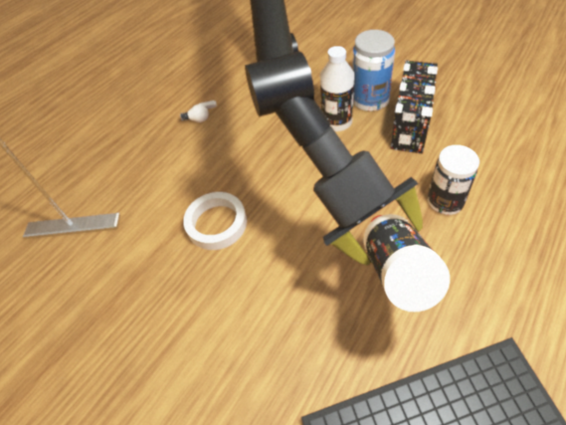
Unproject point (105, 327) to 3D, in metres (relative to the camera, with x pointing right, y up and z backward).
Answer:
(-0.260, -0.168, -0.672)

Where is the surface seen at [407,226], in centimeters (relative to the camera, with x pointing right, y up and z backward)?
(15.0, -1.6, -51.9)

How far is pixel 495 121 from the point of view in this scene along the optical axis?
83.2 centimetres

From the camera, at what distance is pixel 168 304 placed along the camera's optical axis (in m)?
0.684

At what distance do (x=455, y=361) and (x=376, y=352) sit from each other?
0.102 metres

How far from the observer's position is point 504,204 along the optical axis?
0.723 m

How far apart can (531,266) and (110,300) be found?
64.7 centimetres

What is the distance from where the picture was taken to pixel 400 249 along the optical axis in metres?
0.457

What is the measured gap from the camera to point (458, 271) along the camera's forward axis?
664 mm

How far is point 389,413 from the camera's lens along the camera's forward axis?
55.0 cm

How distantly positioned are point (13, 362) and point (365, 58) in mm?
741

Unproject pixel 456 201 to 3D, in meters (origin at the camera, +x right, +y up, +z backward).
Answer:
(0.277, 0.018, -0.686)

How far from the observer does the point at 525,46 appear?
0.957 meters

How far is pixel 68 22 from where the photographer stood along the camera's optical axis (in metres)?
1.194

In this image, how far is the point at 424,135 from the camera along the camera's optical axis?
76.4cm
